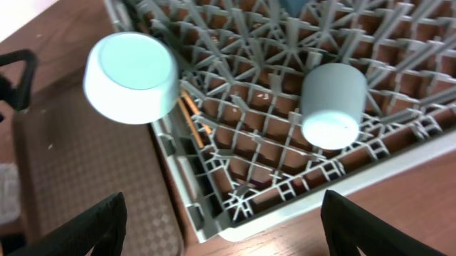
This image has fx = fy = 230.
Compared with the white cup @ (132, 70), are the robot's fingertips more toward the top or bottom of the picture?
Bottom
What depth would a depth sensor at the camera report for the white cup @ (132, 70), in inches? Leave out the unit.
10.3
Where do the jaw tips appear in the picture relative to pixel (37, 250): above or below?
Above
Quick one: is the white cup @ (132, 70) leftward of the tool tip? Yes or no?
Yes
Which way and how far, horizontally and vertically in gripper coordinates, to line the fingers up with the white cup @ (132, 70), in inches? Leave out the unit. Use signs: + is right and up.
(-4.2, 0.8)
